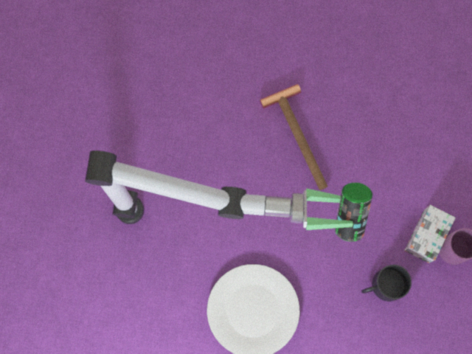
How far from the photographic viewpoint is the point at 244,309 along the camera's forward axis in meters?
2.04

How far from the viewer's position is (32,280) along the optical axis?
6.766ft

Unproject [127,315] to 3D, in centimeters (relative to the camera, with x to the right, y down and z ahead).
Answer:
(-27.5, 35.1, 204.1)

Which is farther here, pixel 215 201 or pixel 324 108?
pixel 324 108

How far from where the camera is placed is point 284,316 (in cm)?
202.9

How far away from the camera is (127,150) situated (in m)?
2.14

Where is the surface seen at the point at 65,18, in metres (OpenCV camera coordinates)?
(-0.472, -0.437, 2.220)

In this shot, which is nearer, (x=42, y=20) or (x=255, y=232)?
(x=255, y=232)

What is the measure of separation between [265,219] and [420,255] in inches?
15.90

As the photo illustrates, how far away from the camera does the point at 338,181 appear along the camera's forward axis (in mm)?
2114

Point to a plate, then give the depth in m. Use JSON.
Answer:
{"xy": [253, 310], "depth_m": 2.037}

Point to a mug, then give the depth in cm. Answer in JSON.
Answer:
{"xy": [390, 283], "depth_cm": 205.0}

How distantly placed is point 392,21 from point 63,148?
37.85 inches

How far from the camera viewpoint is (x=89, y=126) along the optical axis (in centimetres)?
215.1

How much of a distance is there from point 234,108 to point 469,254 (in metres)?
0.72

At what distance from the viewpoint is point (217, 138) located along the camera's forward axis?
7.026ft

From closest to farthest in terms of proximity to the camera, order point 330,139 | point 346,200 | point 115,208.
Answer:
point 346,200 → point 115,208 → point 330,139

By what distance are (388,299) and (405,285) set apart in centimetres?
7.2

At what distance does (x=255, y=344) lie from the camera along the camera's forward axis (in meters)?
2.01
